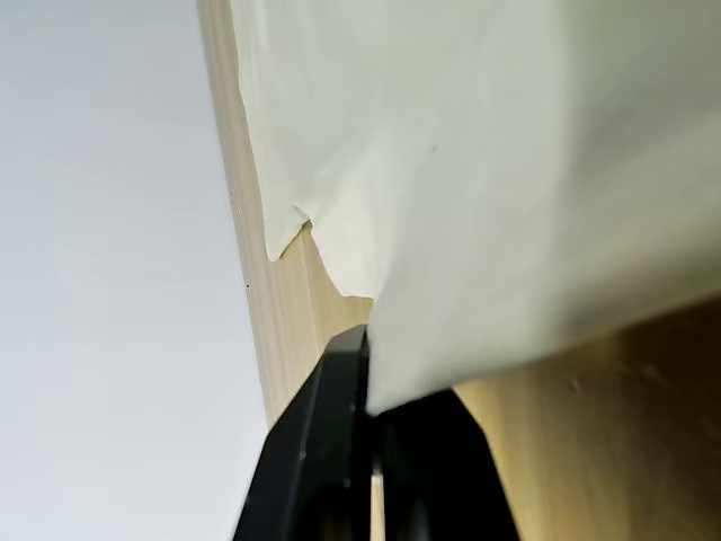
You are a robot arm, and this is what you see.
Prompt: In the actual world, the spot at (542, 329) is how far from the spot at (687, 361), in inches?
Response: Just about 1.1 in.

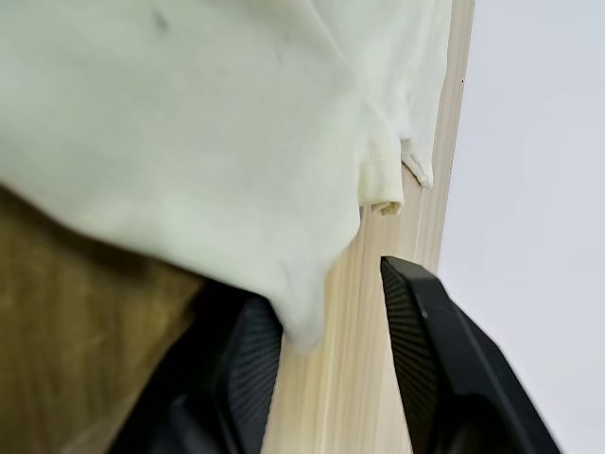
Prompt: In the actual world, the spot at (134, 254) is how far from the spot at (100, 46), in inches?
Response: Just about 1.8 in.

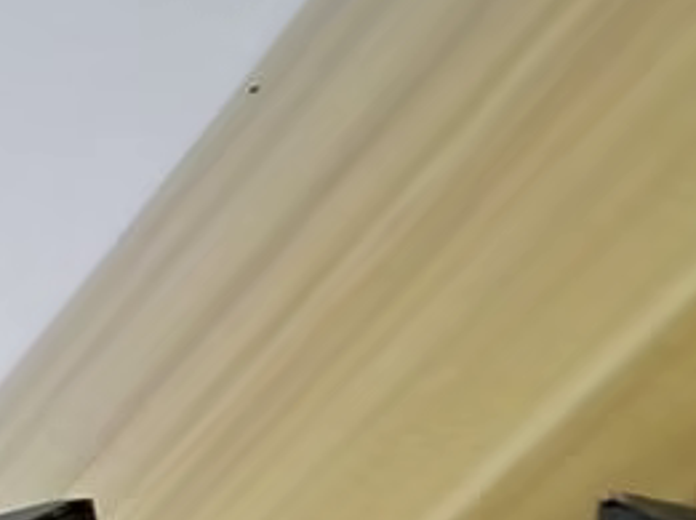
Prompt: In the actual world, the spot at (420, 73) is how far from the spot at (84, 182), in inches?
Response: Just about 11.1 in.

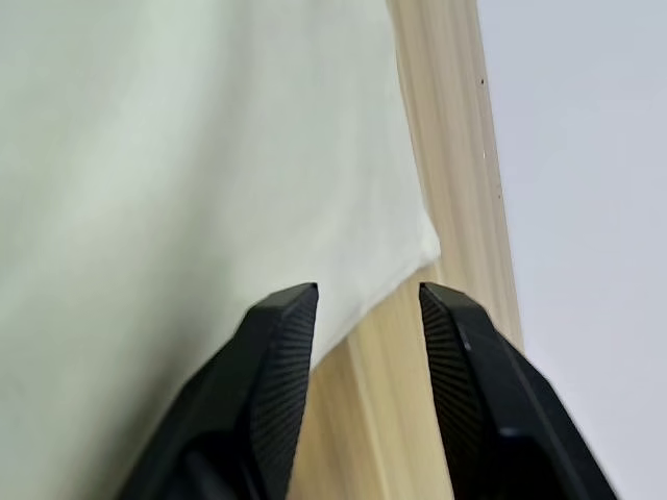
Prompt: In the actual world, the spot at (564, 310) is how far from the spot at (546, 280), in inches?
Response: Just about 1.9 in.

